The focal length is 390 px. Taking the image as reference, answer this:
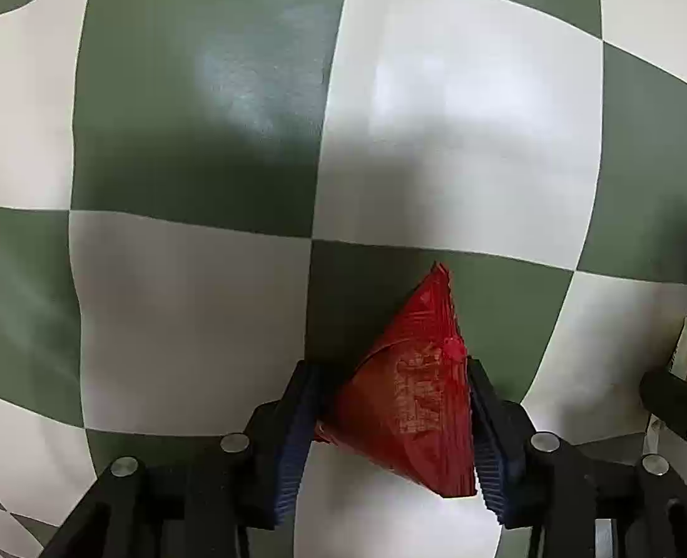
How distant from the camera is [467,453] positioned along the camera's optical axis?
0.270 ft

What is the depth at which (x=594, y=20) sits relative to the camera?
0.256 feet

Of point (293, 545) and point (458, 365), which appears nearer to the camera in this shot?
point (458, 365)

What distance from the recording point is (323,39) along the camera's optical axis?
0.09m

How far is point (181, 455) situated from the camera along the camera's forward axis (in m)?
0.12

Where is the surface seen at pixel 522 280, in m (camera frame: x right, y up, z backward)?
(0.051, -0.001, -0.102)

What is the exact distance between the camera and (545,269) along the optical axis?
10.1 centimetres

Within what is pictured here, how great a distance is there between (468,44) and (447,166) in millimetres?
34

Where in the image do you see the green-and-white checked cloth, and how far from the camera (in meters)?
[209,94], 0.087 meters

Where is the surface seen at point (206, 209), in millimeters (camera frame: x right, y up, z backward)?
(-37, 18, -97)

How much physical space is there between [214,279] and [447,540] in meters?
0.13

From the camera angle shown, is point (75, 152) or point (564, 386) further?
point (564, 386)

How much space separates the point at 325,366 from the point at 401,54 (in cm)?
8.9

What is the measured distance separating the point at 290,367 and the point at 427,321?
0.148 feet

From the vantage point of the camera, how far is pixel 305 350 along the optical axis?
0.11 m

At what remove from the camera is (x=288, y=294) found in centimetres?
10.6

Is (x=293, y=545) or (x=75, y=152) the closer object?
(x=75, y=152)

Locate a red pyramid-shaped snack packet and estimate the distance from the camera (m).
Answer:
(416, 395), 0.088 m

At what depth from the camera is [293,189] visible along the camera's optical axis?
0.10 meters
